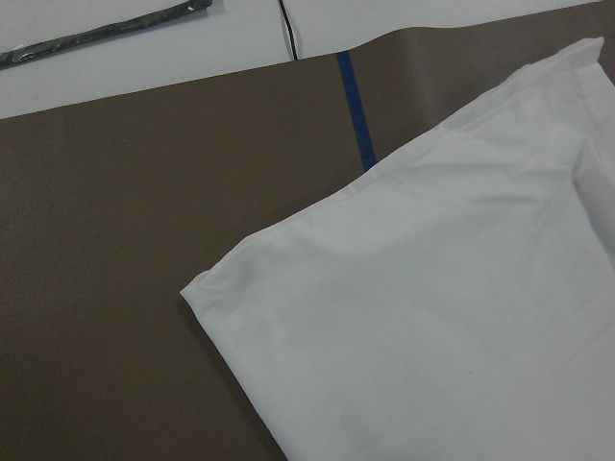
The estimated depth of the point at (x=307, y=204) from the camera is 32.3 cm.
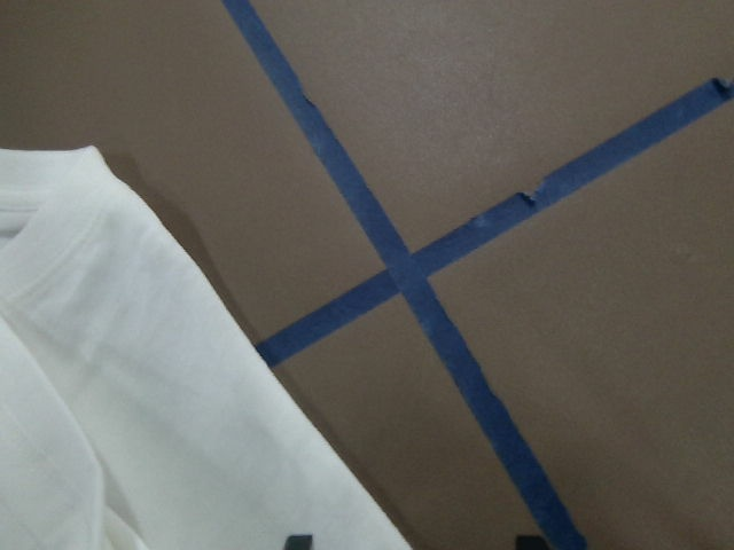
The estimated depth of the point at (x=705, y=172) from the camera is 17.1 cm.
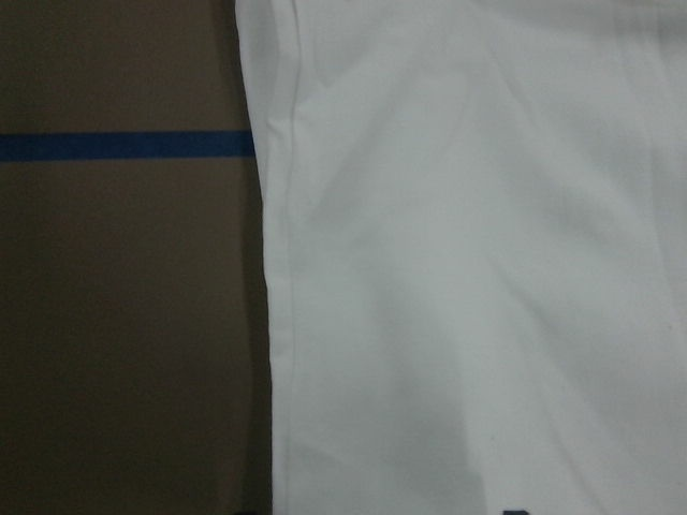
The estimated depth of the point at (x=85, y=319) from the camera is 16.9 cm.
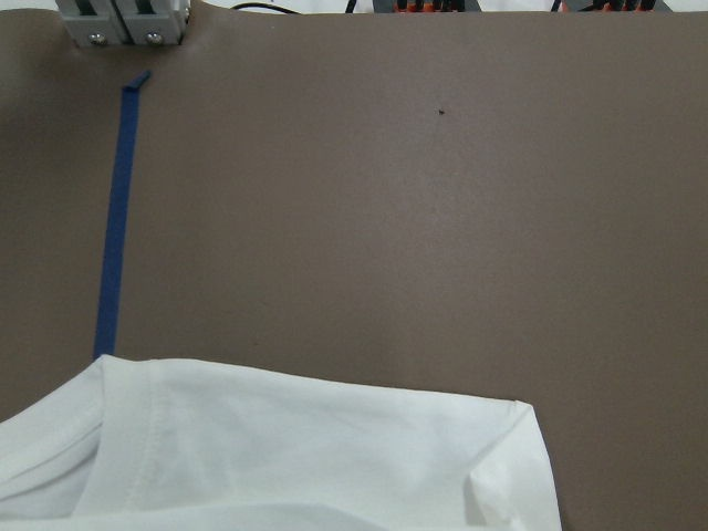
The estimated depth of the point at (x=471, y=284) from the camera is 27.7 cm.
